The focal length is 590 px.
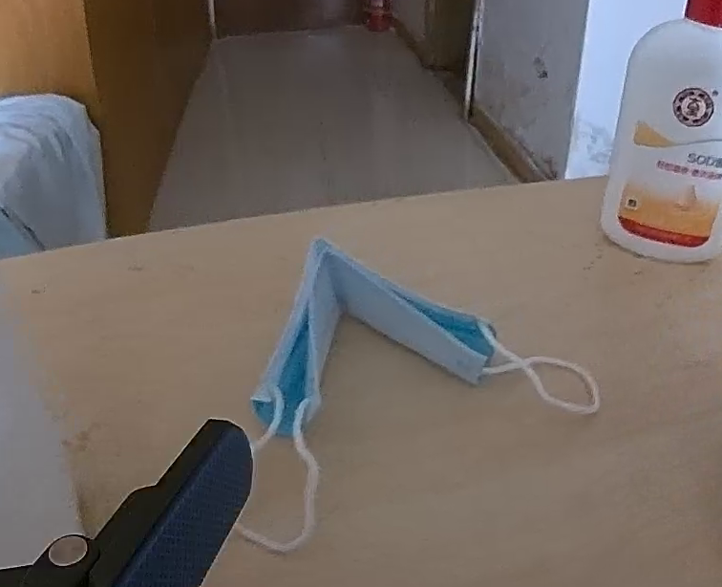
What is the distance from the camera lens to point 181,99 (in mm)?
2490

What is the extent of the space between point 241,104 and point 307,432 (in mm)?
2592

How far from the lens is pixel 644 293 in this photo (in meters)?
0.301

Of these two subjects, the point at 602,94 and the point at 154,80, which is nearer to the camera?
the point at 602,94

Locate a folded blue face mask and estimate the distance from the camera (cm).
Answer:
(383,326), 28.3 cm

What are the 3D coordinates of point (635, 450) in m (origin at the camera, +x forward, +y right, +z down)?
(0.223, 0.113, 0.069)

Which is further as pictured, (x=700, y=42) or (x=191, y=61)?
(x=191, y=61)

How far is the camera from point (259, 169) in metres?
2.078

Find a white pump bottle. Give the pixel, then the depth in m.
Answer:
(682, 149), 0.275 m

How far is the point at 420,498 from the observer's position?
0.219 meters

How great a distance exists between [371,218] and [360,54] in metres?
3.034

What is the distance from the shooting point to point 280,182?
6.586ft

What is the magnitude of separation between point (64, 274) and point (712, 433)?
0.378 m

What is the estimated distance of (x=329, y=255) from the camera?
27.2cm

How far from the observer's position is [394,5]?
3.413m

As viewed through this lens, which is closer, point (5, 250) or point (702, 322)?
point (702, 322)

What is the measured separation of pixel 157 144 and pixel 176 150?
10.14 inches

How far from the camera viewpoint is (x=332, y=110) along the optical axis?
8.115ft

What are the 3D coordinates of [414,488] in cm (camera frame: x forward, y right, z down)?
(22.2, 1.9, 7.6)
